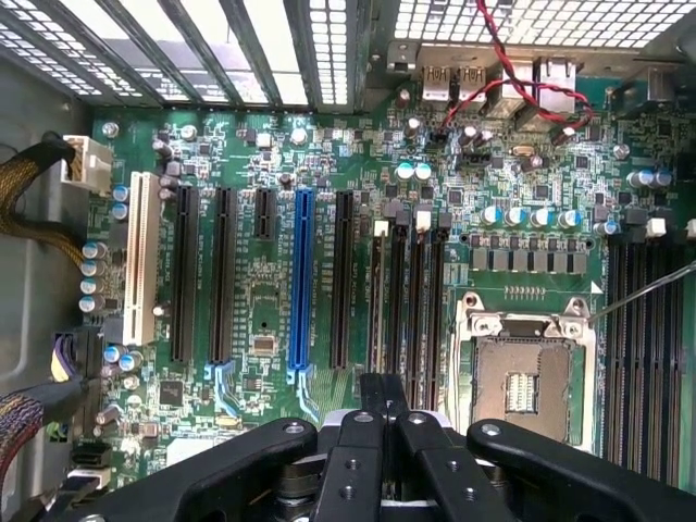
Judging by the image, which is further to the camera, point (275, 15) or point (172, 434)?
point (172, 434)

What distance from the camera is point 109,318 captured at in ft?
0.72

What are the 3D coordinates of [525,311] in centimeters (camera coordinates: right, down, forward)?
(9.3, 2.4, 22.3)

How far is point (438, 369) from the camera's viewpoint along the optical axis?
0.22m

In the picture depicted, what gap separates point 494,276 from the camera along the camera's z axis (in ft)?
0.73

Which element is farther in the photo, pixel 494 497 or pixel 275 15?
pixel 275 15

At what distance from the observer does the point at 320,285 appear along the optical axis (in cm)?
22.4

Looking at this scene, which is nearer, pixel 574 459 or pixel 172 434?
pixel 574 459

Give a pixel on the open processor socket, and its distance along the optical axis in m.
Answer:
(527, 374), 0.221 m

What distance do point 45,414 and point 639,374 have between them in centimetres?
26.9

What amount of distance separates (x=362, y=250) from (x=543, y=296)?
3.85 inches

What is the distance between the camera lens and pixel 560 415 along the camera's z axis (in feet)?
0.72

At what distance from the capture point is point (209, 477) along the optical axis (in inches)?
3.26

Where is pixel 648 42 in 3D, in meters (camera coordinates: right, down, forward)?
(0.131, -0.097, 0.184)

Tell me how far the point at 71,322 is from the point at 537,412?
0.25m

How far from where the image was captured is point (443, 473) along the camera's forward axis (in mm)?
83

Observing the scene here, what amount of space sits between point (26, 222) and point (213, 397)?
0.389ft

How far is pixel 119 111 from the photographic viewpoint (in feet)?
0.74
